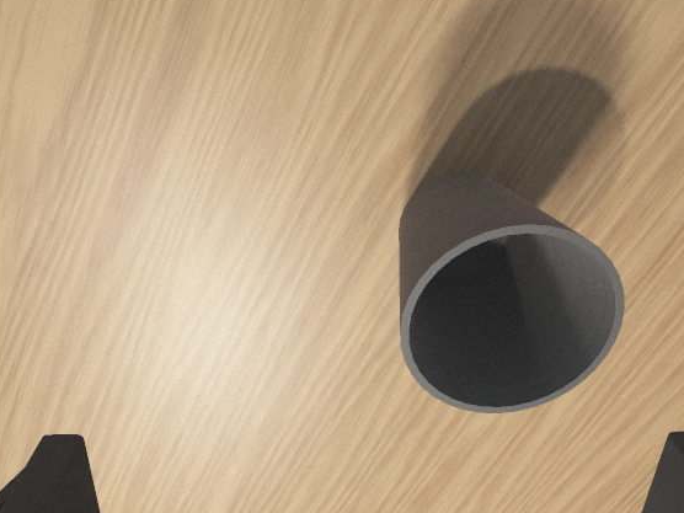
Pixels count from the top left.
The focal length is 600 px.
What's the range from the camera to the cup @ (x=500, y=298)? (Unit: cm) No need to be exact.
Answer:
26 cm
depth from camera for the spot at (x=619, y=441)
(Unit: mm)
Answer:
344 mm
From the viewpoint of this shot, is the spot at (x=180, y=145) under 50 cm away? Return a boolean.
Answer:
true
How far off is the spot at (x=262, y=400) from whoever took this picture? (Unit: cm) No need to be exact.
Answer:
32 cm
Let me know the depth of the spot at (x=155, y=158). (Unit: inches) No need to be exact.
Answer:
10 in
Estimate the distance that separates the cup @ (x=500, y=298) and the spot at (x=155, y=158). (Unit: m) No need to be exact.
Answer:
0.16 m
